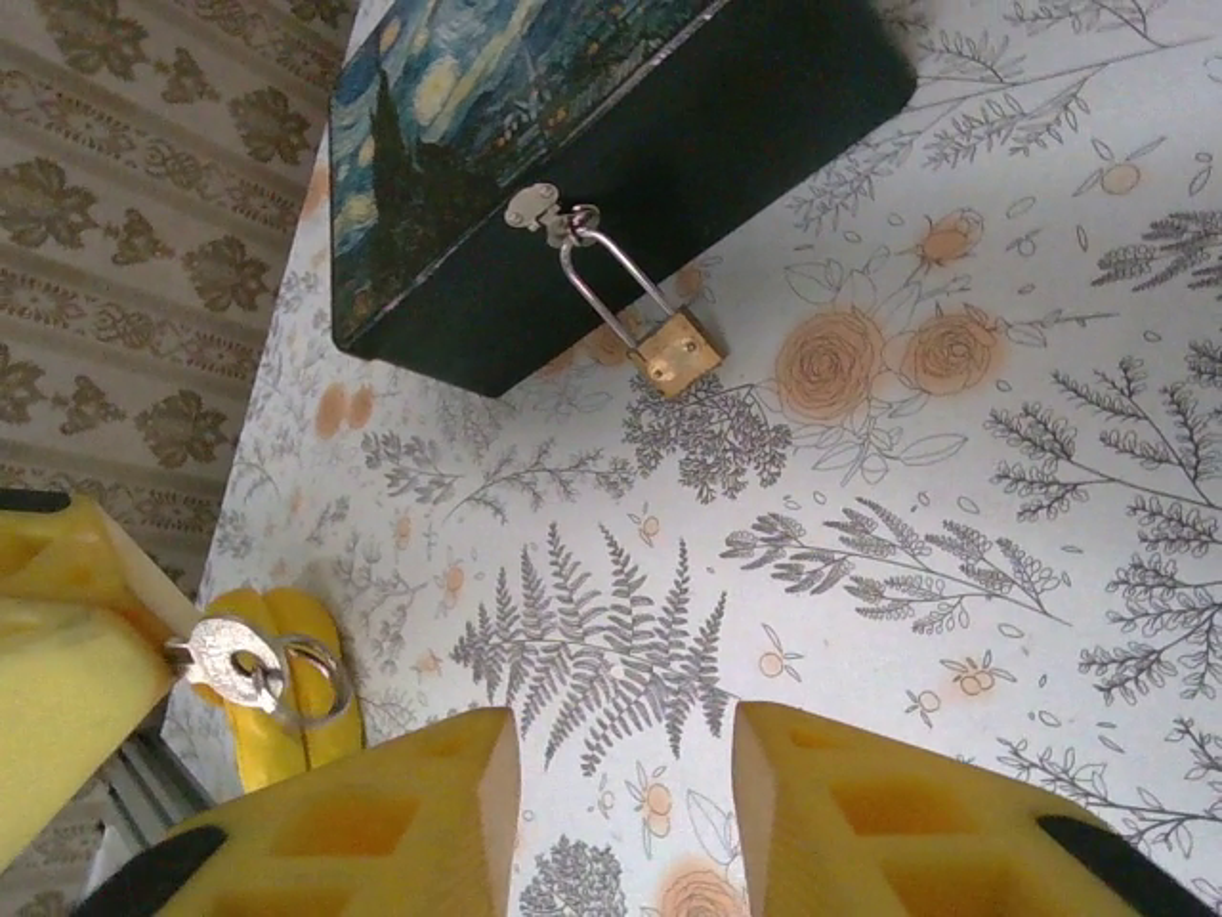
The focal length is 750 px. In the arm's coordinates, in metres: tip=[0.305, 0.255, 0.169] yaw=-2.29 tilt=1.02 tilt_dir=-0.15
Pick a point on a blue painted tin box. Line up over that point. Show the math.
Blue painted tin box: pixel (571, 155)
Where the gripper would land: (1000, 733)
Gap right in the image ~ -0.074 m
Gap up in the image ~ 0.184 m
Image right, in the arm's axes = (cos(yaw), sin(yaw)) = (cos(-2.29), sin(-2.29)) = (-0.659, -0.752)
Image up, in the arm's axes = (-sin(yaw), cos(yaw)) = (0.752, -0.659)
Move = gap right * image right + gap up * image up = -0.074 * (-0.659, -0.752) + 0.184 * (0.752, -0.659) = (0.187, -0.066) m
Target = tip + move = (0.305, 0.255) + (0.187, -0.066) = (0.492, 0.189) m
Distance to move = sqrt(0.187**2 + (-0.066)**2) = 0.198 m
Lined up before moving (within 0.02 m)? 0.198 >= 0.02, so no
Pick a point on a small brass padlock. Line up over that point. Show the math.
Small brass padlock: pixel (674, 352)
Where the gripper would land: (1000, 733)
Gap right in the image ~ -0.083 m
Gap up in the image ~ 0.139 m
Image right, in the arm's axes = (cos(yaw), sin(yaw)) = (cos(-2.29), sin(-2.29)) = (-0.659, -0.752)
Image up, in the arm's axes = (-sin(yaw), cos(yaw)) = (0.752, -0.659)
Move = gap right * image right + gap up * image up = -0.083 * (-0.659, -0.752) + 0.139 * (0.752, -0.659) = (0.159, -0.029) m
Target = tip + move = (0.305, 0.255) + (0.159, -0.029) = (0.464, 0.226) m
Distance to move = sqrt(0.159**2 + (-0.029)**2) = 0.162 m
Lined up before moving (within 0.02 m)? 0.162 >= 0.02, so no
